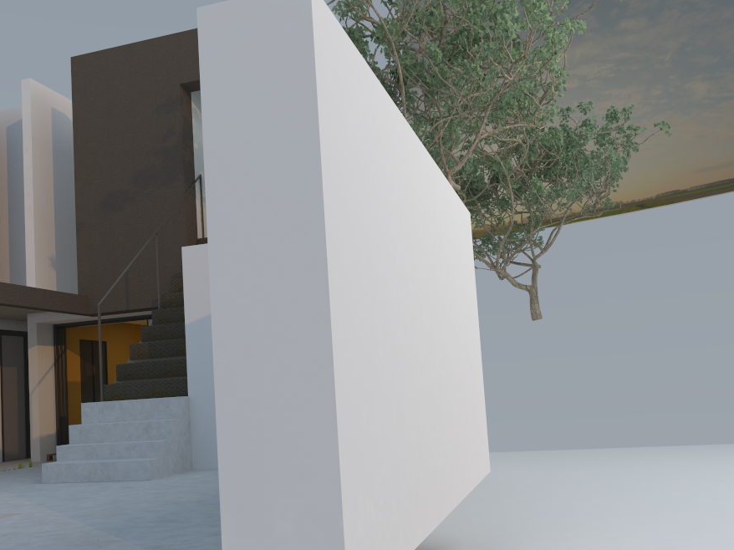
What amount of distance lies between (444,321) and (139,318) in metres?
7.03

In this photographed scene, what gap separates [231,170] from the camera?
2885 mm

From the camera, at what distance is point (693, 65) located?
18.4 m

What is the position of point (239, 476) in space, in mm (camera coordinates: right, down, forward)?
(-478, 753, 2712)

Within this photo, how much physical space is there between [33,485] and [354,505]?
16.6ft

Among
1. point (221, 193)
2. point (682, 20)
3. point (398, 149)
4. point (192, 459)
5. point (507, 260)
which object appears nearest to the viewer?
point (221, 193)

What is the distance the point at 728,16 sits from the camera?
18.0 metres

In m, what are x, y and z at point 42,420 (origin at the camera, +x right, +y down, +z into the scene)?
(-4.79, 2.13, 10.66)

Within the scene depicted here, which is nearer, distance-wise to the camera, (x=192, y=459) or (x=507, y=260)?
(x=192, y=459)

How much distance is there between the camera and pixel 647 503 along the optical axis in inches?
316

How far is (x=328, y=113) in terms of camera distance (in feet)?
9.66

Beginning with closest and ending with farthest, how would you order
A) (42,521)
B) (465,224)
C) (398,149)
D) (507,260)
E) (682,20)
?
(398,149) < (42,521) < (465,224) < (507,260) < (682,20)

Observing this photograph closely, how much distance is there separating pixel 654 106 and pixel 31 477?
16.9 meters

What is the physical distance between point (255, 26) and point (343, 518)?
74.8 inches

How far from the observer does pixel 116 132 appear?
10.5 metres

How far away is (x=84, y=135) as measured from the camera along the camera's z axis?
10.6m

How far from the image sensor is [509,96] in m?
9.60

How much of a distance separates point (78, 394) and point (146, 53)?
5295 mm

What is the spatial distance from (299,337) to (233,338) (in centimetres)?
27

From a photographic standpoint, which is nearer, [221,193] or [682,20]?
[221,193]

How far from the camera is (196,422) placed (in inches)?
283

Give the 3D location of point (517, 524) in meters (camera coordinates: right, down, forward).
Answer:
(1.51, 2.50, 7.28)
